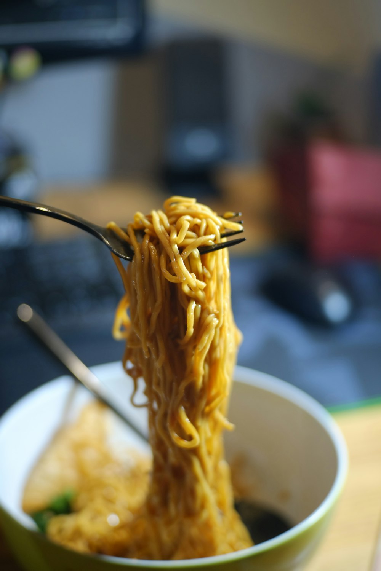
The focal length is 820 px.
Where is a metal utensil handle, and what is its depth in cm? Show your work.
Position in the image: (69, 360)
Opposite edges: (19, 305), (146, 441)
Apparent size = sqrt((146 - 19)^2 + (441 - 305)^2) = 186 px
Physical size: about 10.7 cm
Depth = focal length * physical size / apparent size = 820 * 10.7 / 186 = 47.2 cm
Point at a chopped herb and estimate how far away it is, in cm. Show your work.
Position in the image: (53, 509)
Opposite edges: (36, 524), (75, 492)
Apparent size = sqrt((75 - 36)^2 + (524 - 492)^2) = 50 px
Physical size: about 2.7 cm
Depth = focal length * physical size / apparent size = 820 * 2.7 / 50 = 44.3 cm
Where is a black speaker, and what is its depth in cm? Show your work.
Position in the image: (194, 114)
Opposite edges: (192, 193), (198, 38)
Apparent size = sqrt((198 - 192)^2 + (193 - 38)^2) = 155 px
Physical size: about 19.1 cm
Depth = focal length * physical size / apparent size = 820 * 19.1 / 155 = 101.0 cm
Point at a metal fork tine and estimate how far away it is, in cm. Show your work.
Position in the image: (220, 245)
Opposite edges: (199, 252), (245, 238)
Apparent size = sqrt((245 - 199)^2 + (252 - 238)^2) = 48 px
Physical size: about 2.1 cm
Depth = focal length * physical size / apparent size = 820 * 2.1 / 48 = 35.9 cm
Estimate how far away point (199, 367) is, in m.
0.38
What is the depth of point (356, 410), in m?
0.52
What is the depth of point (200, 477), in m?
0.41
